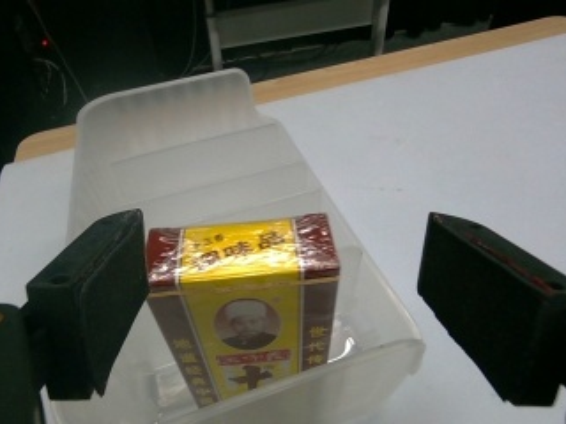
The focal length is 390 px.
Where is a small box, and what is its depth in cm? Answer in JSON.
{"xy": [244, 276], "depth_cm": 11.3}
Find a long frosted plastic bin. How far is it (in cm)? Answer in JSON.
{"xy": [184, 156], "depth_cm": 27.3}
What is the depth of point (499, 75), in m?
0.43
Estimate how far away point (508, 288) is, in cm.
7.1
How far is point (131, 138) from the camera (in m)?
0.30
